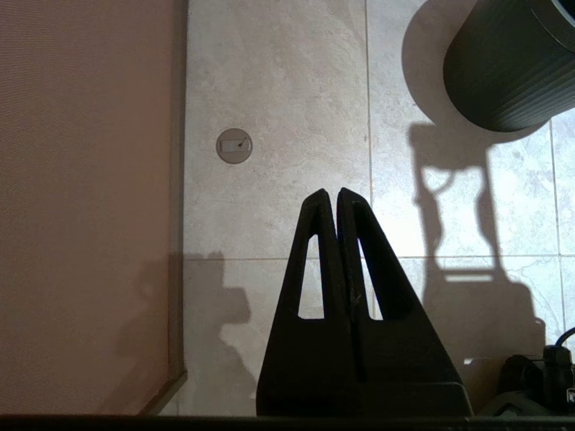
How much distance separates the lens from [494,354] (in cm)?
60.1

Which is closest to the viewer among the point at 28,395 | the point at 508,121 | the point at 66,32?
the point at 28,395

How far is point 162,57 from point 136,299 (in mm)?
330

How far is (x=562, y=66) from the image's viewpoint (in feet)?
1.366

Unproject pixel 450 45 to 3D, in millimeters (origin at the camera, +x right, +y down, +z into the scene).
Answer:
(274, -289, 653)

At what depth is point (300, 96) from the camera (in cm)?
64.7

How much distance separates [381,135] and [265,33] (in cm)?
26.2

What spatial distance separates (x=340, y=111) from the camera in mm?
643

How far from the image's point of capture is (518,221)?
62.1 cm

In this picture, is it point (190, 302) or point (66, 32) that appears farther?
point (190, 302)

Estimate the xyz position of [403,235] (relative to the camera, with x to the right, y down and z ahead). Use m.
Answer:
(0.184, 0.032, 0.621)

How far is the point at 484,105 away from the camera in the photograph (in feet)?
1.889

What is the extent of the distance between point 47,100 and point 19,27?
2.10 inches

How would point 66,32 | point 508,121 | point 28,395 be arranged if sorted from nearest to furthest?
point 28,395
point 66,32
point 508,121

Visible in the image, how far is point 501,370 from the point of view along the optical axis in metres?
0.585

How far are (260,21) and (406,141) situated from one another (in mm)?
320

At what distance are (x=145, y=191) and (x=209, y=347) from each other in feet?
0.885

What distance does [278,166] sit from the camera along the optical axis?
63.4cm

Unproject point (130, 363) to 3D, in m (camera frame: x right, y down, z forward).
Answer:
(-0.186, 0.174, 0.453)

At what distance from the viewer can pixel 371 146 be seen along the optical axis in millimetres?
637

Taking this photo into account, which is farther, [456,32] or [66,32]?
[456,32]

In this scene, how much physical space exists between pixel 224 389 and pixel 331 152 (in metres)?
0.414
